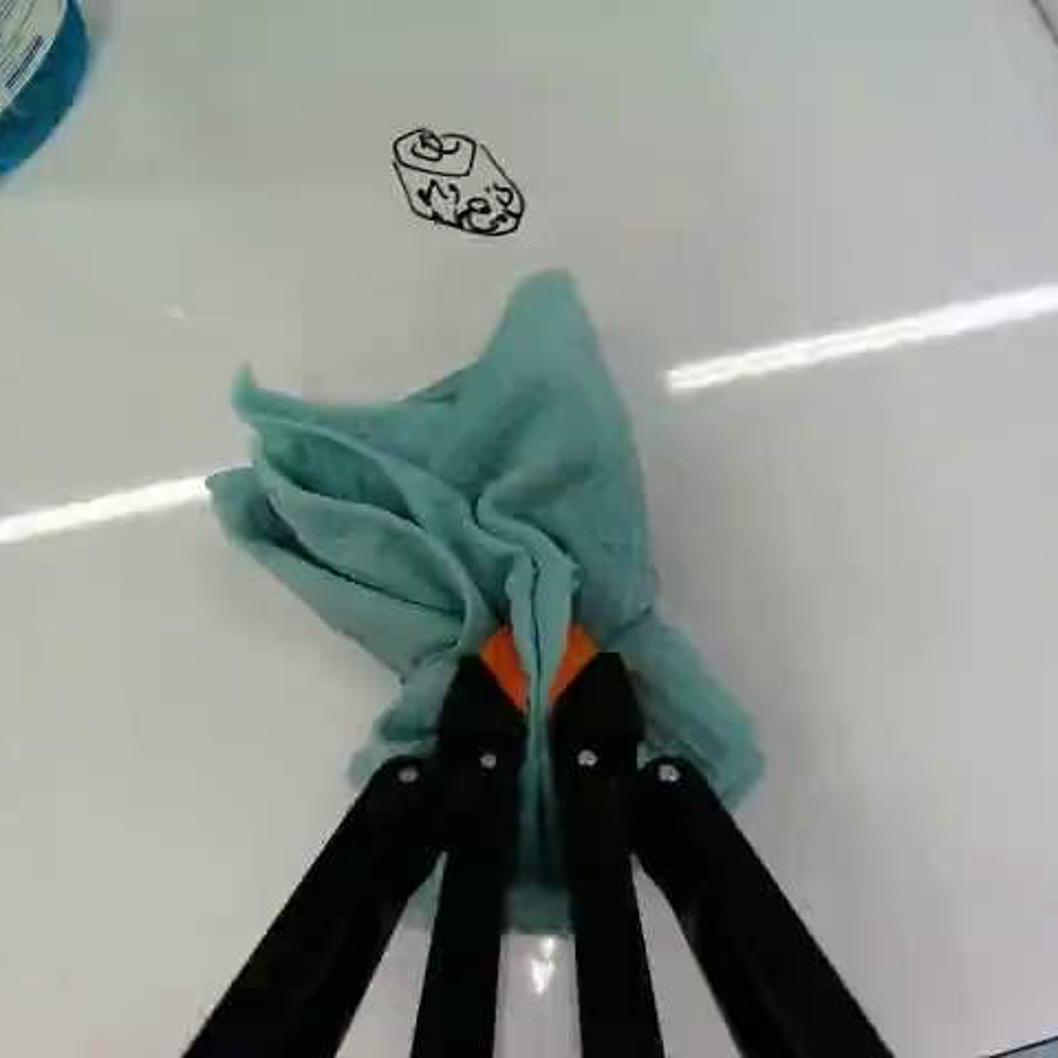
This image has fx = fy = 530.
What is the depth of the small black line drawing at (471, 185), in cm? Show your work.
Real size: about 6.6 cm
Opposite edges: (394, 167), (523, 197)
Size in pixels = sqrt((523 - 394)^2 + (197 - 167)^2) = 132 px
Distance = focal length * real size / size in pixels = 530 * 6.6 / 132 = 26.5 cm
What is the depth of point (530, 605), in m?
0.14
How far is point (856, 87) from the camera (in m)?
0.24
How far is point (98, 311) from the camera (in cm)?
25.3
